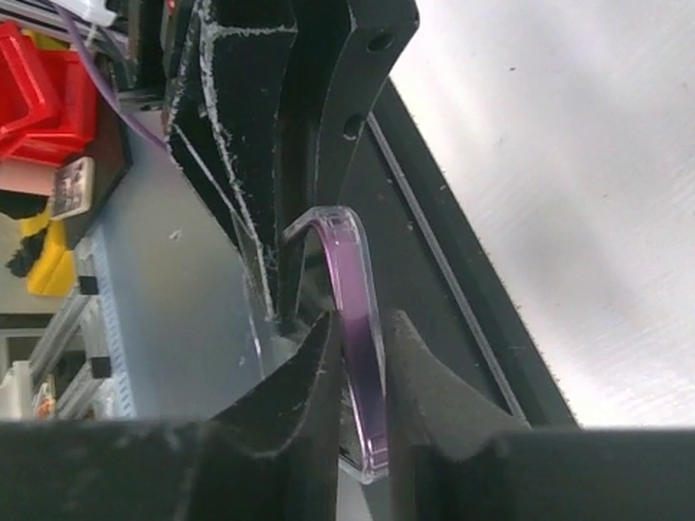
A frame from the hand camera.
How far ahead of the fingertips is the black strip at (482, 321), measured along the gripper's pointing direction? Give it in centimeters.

Approx. 10.2 cm

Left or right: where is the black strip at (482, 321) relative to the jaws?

Right

